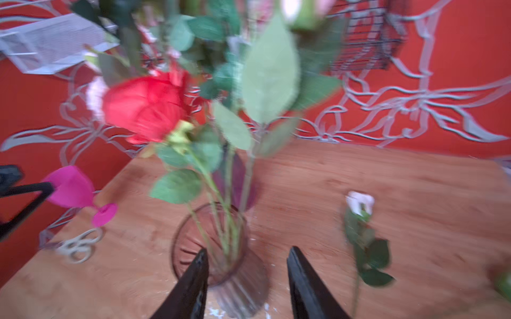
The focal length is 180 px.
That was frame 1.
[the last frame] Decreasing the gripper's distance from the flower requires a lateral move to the left.
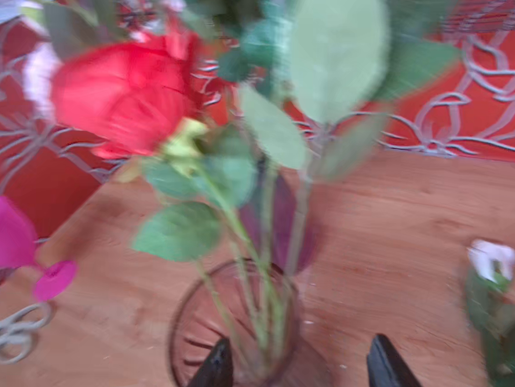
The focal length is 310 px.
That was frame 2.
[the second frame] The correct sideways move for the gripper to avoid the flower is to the right.
